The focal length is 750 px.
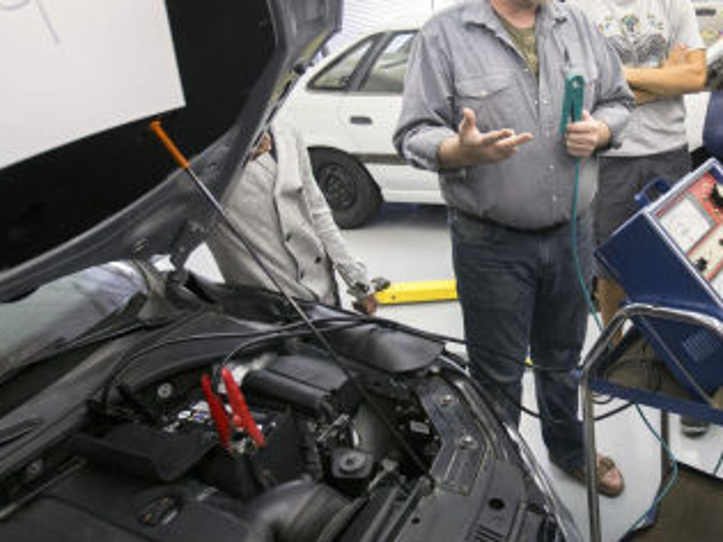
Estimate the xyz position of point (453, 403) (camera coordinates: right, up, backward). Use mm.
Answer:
(211, -297, -1677)

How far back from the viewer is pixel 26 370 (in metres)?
1.80

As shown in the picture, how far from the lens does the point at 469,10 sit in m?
2.07

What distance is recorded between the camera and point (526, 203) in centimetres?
202

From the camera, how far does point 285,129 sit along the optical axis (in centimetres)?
264

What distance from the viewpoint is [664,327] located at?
1.51m

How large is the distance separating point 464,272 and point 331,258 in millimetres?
593

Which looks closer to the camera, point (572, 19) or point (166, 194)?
point (166, 194)

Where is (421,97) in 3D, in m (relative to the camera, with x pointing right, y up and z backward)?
(0.17, 0.49, -2.11)

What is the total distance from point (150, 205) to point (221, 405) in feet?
1.50

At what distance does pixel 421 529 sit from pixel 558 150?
1130 millimetres

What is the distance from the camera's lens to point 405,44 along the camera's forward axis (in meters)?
4.43

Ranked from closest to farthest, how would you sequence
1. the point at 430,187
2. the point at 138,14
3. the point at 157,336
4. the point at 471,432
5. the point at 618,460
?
1. the point at 138,14
2. the point at 471,432
3. the point at 157,336
4. the point at 618,460
5. the point at 430,187

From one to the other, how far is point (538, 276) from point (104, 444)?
4.01 ft

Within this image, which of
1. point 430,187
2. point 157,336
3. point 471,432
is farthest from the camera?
point 430,187

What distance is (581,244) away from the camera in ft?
7.19

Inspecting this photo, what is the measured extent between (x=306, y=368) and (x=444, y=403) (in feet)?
1.07

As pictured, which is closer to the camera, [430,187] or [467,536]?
[467,536]

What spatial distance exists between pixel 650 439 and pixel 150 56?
2.17 metres

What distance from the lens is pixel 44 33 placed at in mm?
1042

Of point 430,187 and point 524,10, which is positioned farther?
point 430,187

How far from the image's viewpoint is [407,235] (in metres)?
4.89

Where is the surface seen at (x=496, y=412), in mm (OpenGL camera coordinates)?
(312, -321, -1680)
